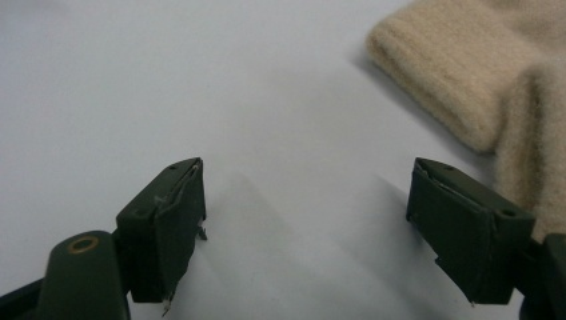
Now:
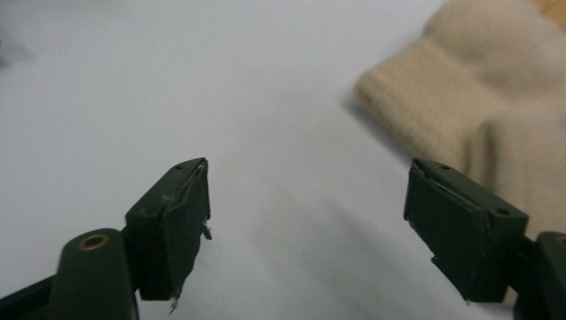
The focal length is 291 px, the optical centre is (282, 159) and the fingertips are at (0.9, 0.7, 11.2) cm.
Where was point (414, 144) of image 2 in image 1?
[437, 100]
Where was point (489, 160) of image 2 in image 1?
[532, 113]
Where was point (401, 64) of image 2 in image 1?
[422, 9]
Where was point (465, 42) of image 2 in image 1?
out of view
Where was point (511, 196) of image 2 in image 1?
[559, 154]
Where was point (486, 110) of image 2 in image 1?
[525, 59]
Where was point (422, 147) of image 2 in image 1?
[447, 102]
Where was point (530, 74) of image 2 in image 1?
out of view
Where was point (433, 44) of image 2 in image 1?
out of view
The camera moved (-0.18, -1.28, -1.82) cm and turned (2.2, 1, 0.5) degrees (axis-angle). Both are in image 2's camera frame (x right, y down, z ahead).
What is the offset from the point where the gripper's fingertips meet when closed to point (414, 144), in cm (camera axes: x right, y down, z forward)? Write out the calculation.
Match in image 1: (437, 100)
Lens distortion: small
With the camera's turn undone = (437, 100) rotated by (-2.2, -1, -0.5) degrees = (429, 111)
Parallax in y = 111 − 144 = -33 px
Pixels from centre = 111 − 159 = -48 px
Depth = (focal length × move down − pixels from centre × move ahead) ÷ parallax = (291 × (-1.28) − (-48) × (-1.82)) ÷ (-33) = (-372.48 − 87.36) ÷ (-33) = -459.84 ÷ (-33) = 13.9 cm
Right of the camera = (x − centre x) × depth ÷ focal length = (414 − 282) × 13.9 ÷ 291 = 6.3 cm
Down from the camera = (y − centre y) × depth ÷ focal length = (144 − 159) × 13.9 ÷ 291 = -0.7 cm
From the fingertips = (right, down, depth) − fingertips = (6.3, -0.7, 13.9) − (0.9, 0.7, 11.2) = (5.4, -1.4, 2.7) cm
Would closing now pinch that exact spot? no
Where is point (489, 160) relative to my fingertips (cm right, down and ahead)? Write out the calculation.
Match in image 1: (532, 113)
Lens distortion: small
With the camera's turn undone = (532, 113) rotated by (-2.2, -1, -0.5) degrees = (522, 123)
Parallax in y = 123 − 160 = -37 px
Pixels from centre = 123 − 159 = -36 px
Depth = (focal length × move down − pixels from centre × move ahead) ÷ parallax = (291 × (-1.28) − (-36) × (-1.82)) ÷ (-37) = (-372.48 − 65.52) ÷ (-37) = -438 ÷ (-37) = 11.8 cm
Right of the camera = (x − centre x) × depth ÷ focal length = (489 − 282) × 11.8 ÷ 291 = 8.4 cm
Down from the camera = (y − centre y) × depth ÷ focal length = (160 − 159) × 11.8 ÷ 291 = 0.0 cm
From the fingertips = (right, down, depth) − fingertips = (8.4, 0.0, 11.8) − (0.9, 0.7, 11.2) = (7.5, -0.7, 0.6) cm
Would closing now pinch that exact spot? no
